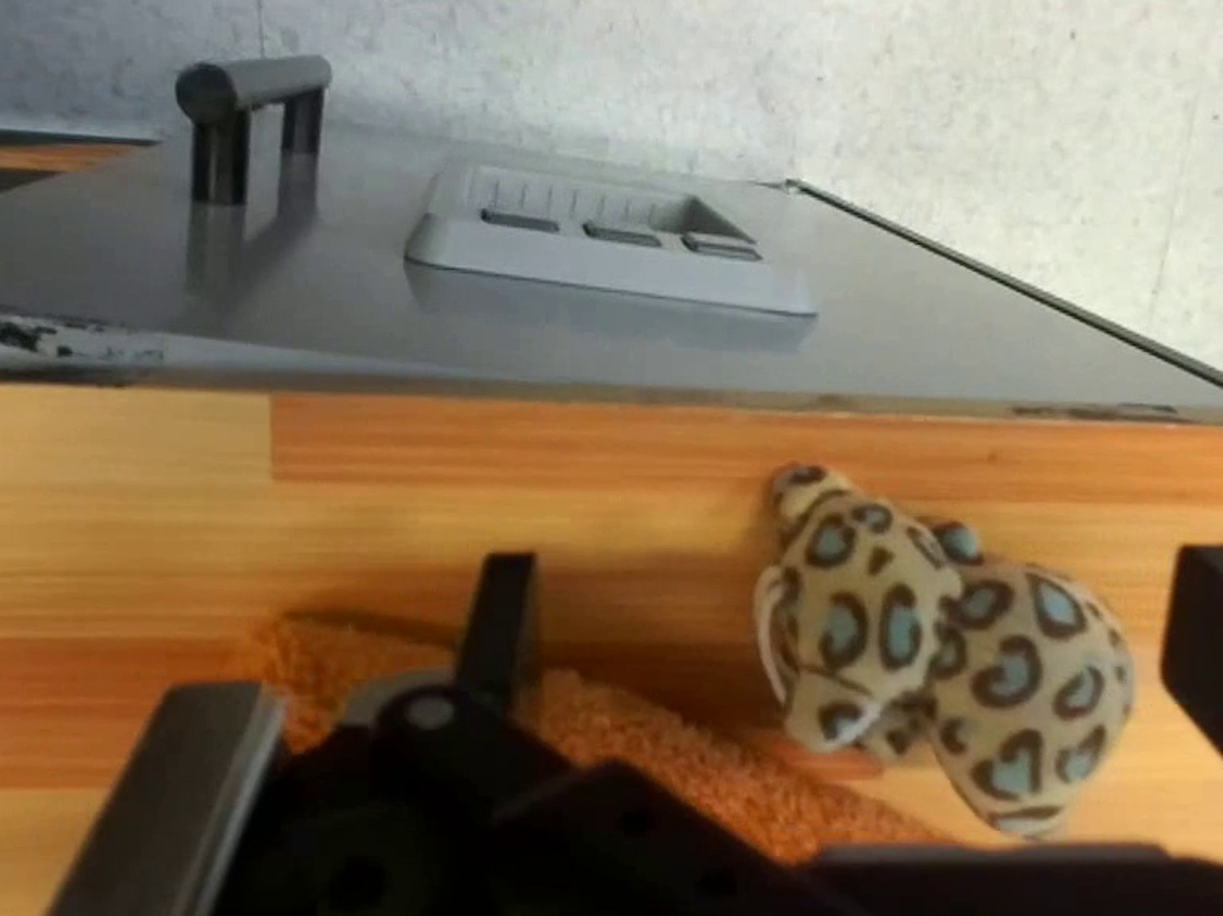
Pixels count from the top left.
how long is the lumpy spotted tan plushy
6.3 centimetres.

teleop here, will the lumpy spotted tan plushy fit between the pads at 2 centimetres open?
No.

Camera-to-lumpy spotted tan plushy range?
18.7 centimetres.

